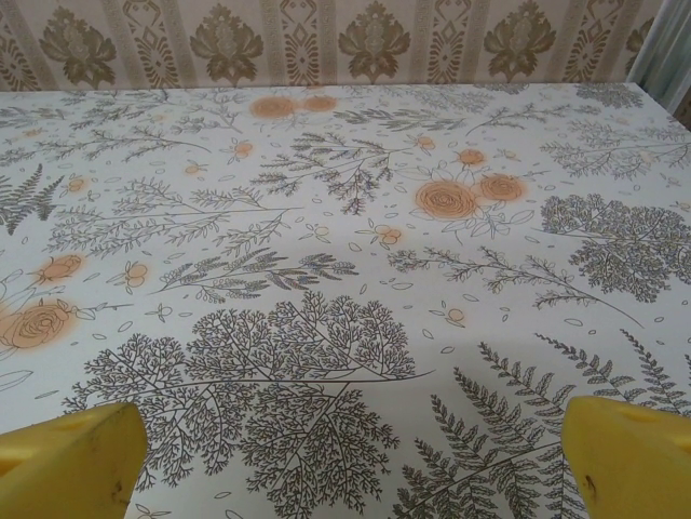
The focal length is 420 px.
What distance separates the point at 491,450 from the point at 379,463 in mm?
46

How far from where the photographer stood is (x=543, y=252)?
0.806 feet

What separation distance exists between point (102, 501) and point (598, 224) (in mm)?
282

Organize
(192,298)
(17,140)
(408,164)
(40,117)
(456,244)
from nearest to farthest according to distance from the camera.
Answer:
(192,298) → (456,244) → (408,164) → (17,140) → (40,117)

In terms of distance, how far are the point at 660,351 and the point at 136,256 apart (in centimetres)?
28.0

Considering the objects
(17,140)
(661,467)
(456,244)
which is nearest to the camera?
(661,467)

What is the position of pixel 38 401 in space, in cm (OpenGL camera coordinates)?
(-13.7, -6.3, -18.4)

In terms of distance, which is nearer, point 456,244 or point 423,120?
point 456,244

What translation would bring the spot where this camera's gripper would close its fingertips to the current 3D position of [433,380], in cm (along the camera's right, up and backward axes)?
(3.7, -1.9, -9.8)

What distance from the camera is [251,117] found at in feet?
1.164

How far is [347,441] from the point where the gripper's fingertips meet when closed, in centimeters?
8.8

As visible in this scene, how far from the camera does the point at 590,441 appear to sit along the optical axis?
0.084 meters

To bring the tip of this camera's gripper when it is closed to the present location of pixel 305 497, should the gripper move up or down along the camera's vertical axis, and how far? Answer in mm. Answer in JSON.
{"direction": "down", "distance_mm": 54}

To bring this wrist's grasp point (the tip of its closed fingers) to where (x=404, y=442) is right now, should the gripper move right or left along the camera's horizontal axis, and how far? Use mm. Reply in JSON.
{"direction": "right", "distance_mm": 22}

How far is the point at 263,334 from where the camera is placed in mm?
208

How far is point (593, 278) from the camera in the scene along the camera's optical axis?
0.760 feet

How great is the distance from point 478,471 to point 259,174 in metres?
0.228

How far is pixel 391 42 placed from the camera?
0.407m

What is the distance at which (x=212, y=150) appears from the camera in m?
0.321

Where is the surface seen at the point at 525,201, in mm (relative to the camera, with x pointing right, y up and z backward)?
(117, 38, -277)

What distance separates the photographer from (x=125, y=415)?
0.285ft

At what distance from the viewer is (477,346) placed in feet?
0.664

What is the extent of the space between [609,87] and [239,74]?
36.0 cm

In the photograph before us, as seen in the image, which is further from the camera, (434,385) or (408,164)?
(408,164)

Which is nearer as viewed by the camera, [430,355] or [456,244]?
[430,355]

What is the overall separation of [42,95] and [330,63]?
0.890 feet

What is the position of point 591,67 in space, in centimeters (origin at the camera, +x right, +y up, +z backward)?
(24.9, 19.7, -42.9)
